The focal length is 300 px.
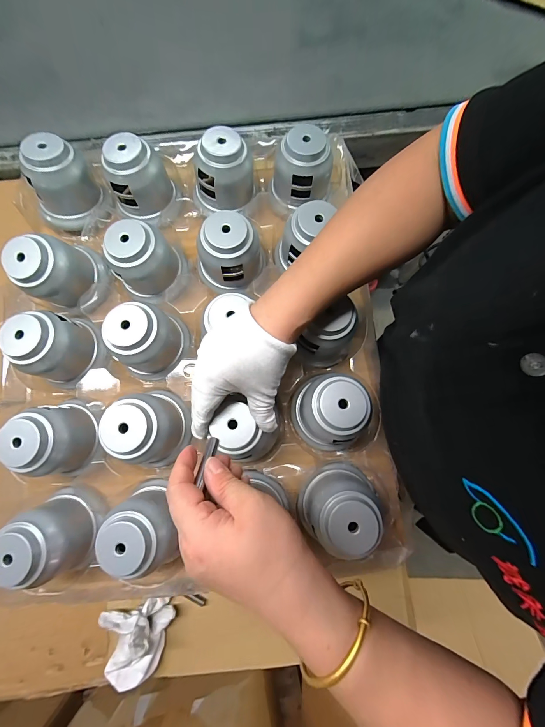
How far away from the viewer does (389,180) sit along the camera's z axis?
0.26 meters

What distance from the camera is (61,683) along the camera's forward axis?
42.2 centimetres

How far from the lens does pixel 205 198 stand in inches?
16.24

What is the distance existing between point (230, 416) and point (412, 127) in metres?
0.65

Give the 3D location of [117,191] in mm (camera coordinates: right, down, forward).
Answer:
(-196, -217, 386)

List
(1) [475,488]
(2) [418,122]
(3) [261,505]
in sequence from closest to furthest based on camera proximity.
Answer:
(1) [475,488] → (3) [261,505] → (2) [418,122]

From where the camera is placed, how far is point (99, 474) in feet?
1.26

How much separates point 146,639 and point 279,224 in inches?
22.90

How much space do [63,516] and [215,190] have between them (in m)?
0.42

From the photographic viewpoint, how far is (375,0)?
0.68 metres

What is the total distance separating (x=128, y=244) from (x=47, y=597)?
1.276 feet

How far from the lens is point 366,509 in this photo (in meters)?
0.29

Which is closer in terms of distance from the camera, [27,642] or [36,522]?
[36,522]

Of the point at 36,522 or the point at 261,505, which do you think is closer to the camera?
the point at 261,505

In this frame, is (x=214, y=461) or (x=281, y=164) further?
(x=281, y=164)

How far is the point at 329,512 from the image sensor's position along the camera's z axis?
28.9 centimetres

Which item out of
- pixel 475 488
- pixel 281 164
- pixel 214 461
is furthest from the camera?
pixel 281 164

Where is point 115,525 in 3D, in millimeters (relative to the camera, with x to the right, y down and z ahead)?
(-147, 152, 285)

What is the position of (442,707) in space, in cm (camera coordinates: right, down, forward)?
(9.6, 19.3, 17.2)

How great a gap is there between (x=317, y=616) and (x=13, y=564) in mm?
293

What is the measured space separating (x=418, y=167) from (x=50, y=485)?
19.58 inches

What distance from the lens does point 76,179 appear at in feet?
1.29

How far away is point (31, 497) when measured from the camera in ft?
1.13
